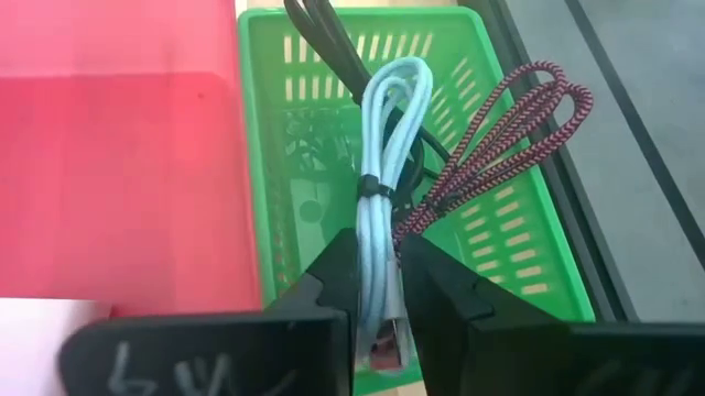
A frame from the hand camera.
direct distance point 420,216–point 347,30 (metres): 0.092
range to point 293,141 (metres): 0.192
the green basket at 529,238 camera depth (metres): 0.149
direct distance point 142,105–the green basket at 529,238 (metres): 0.200
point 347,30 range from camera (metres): 0.165
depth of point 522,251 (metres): 0.152
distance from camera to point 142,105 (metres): 0.187
